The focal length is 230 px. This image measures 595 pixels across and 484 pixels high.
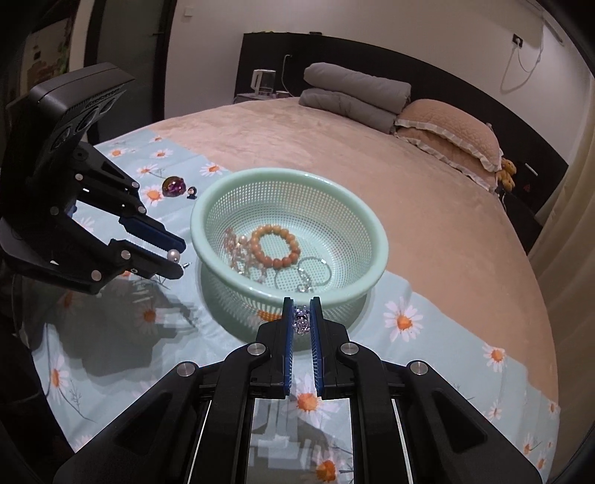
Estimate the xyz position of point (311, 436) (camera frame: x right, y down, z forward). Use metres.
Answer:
(0.013, 0.163, 0.148)

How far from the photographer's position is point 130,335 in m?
0.173

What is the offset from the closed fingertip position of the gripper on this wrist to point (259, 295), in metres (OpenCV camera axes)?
(-0.027, -0.002, 0.031)

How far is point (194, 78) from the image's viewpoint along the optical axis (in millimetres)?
1445

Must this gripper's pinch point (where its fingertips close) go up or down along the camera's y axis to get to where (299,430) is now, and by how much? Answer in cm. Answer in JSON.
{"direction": "down", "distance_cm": 12.1}

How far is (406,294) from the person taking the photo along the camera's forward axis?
270 millimetres

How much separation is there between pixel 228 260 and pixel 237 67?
2.392m

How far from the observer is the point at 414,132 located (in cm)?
104.8

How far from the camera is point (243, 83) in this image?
180.5cm

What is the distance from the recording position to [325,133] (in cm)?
74.1

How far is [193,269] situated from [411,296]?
0.279m

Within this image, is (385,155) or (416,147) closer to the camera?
(385,155)

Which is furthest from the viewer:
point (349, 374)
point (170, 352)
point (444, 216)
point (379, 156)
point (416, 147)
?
point (416, 147)

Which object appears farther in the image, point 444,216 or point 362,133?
point 362,133

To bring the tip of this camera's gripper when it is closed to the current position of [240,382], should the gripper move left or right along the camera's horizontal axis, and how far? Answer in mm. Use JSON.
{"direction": "left", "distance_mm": 19}

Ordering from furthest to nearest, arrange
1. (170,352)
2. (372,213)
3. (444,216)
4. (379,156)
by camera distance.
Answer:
(379,156), (444,216), (372,213), (170,352)

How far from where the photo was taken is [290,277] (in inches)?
10.63

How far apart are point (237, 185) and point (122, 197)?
6.04 inches

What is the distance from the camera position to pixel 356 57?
1195 millimetres

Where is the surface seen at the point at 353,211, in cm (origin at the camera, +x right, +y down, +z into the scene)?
(7.3, -4.7, 28.8)

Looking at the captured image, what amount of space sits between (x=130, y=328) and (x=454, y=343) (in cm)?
38.1

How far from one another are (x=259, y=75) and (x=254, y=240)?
5.610 feet

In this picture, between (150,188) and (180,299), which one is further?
(150,188)

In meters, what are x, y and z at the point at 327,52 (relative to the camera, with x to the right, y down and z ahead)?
(0.242, -1.503, 1.271)

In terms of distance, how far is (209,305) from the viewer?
226 millimetres

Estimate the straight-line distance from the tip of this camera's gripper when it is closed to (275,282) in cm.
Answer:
13.4

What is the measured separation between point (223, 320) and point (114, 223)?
0.235m
